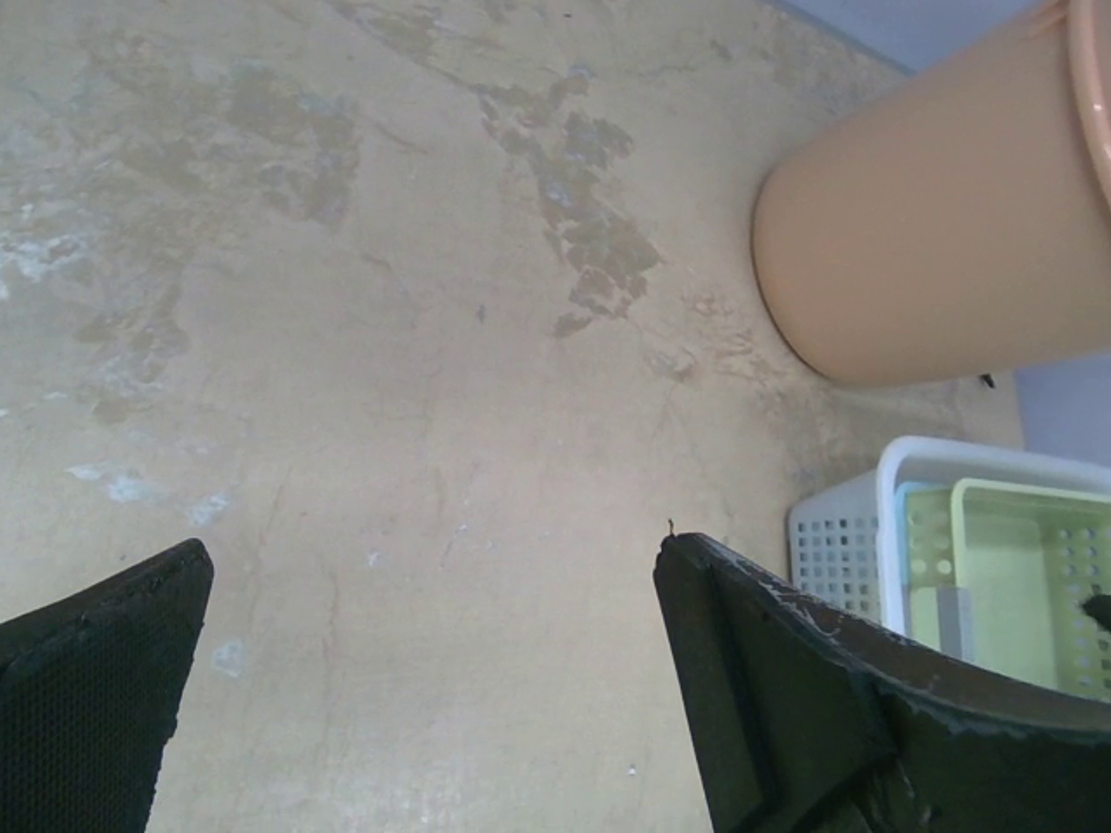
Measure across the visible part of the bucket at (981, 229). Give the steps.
Physical size ~ 19.9 cm
Edge pixels: (965, 51), (1021, 365)
Size in the image = sqrt((1021 - 965)**2 + (365 - 51)**2) = 319 px
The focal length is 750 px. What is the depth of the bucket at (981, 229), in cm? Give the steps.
Depth = focal length * physical size / size in the image = 750 * 19.9 / 319 = 46.8 cm
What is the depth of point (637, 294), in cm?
51.2
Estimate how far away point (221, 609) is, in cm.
34.9
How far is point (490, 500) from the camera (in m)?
0.43
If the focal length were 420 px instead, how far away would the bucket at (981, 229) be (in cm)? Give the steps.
Depth = focal length * physical size / size in the image = 420 * 19.9 / 319 = 26.2 cm
